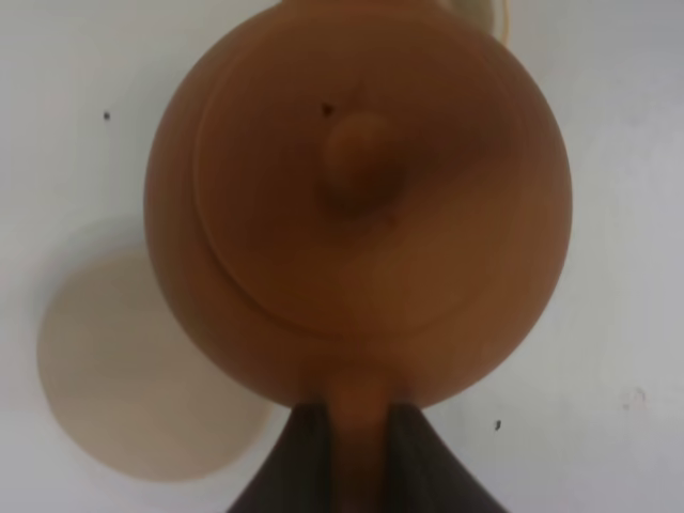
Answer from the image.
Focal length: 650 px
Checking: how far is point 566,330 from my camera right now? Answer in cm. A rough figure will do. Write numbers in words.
Twenty-six centimetres.

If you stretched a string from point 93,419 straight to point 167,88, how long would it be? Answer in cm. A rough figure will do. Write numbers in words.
Fifteen centimetres.

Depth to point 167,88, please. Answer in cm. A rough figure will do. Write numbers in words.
Twenty-five centimetres.

